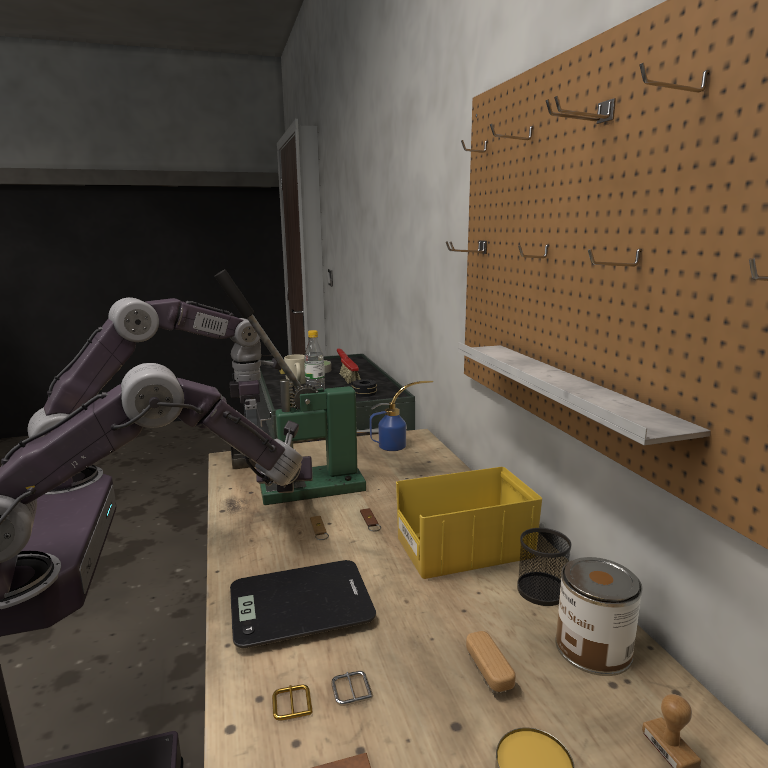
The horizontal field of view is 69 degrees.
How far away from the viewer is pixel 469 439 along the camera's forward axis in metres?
1.430

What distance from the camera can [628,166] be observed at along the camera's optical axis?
77.9 cm

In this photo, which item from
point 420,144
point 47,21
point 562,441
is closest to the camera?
point 562,441

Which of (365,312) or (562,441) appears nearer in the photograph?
(562,441)

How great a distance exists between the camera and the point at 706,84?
0.648 metres

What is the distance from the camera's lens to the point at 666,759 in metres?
0.648

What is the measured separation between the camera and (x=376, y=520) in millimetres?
1173

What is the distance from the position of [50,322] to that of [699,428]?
443.5cm

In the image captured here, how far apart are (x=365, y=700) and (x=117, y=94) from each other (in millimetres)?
4319

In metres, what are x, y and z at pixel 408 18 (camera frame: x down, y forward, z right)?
(-1.042, 1.587, 0.070)

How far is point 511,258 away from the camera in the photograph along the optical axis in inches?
43.59

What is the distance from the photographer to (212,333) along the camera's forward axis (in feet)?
4.254

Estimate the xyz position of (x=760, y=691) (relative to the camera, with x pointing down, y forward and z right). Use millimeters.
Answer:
(371, 673, 455)

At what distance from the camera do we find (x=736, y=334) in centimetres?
63.8

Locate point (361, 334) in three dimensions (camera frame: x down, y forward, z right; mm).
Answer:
(-217, 2438, -98)

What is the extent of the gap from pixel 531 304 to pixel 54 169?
3.913 metres

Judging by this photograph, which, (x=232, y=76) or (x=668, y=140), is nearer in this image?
(x=668, y=140)

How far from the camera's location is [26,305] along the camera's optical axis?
3998 millimetres

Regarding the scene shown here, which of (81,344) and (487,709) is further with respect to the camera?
(81,344)

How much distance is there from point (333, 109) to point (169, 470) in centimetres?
238.8

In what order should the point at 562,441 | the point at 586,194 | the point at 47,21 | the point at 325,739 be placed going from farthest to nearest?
1. the point at 47,21
2. the point at 562,441
3. the point at 586,194
4. the point at 325,739

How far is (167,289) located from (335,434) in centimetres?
342.1

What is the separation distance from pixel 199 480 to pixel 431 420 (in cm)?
223.5
